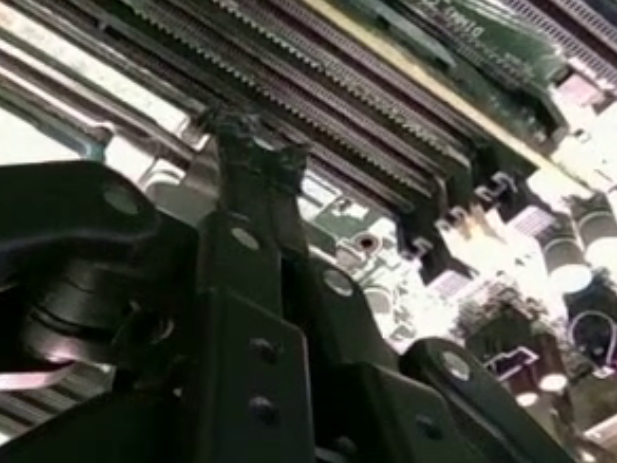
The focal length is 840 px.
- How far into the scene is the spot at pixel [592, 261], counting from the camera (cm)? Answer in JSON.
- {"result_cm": 17.6}
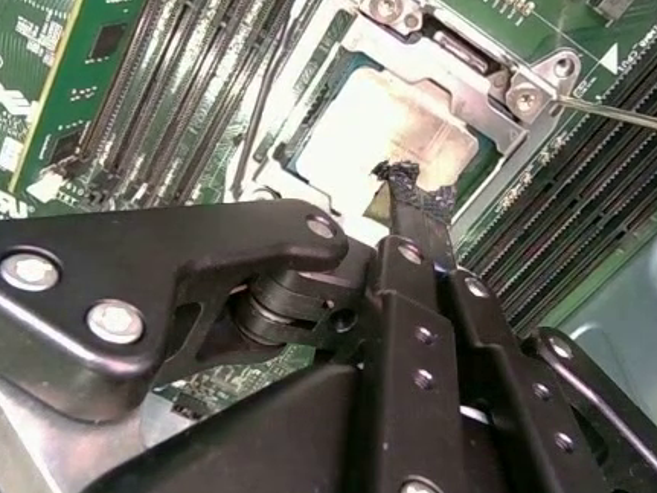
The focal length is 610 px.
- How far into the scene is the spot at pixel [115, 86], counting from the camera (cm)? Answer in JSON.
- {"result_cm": 17.4}
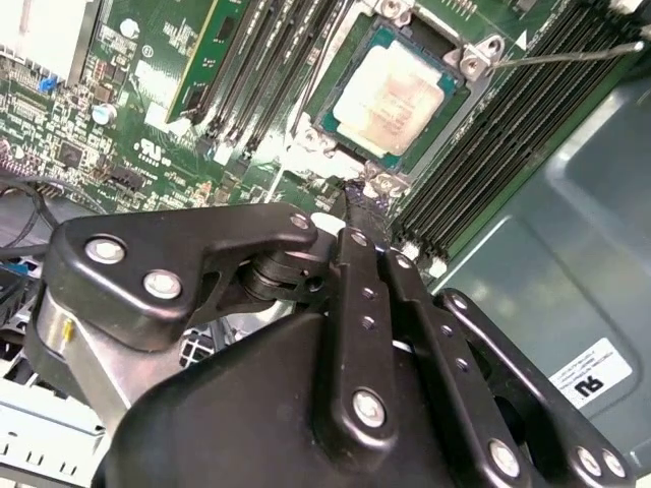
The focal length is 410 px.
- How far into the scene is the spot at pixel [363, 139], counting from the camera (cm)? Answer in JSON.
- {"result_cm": 20.4}
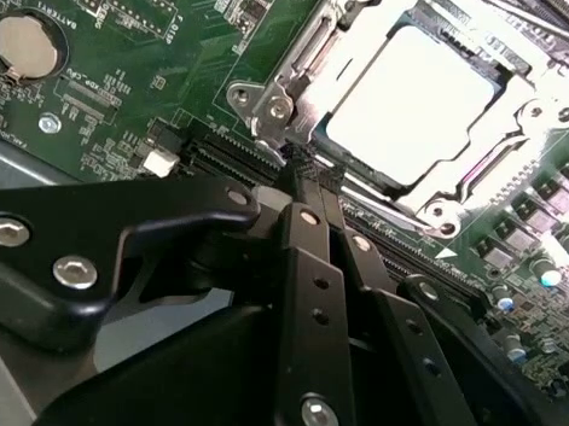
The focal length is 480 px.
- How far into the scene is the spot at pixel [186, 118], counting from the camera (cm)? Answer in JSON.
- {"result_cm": 16.7}
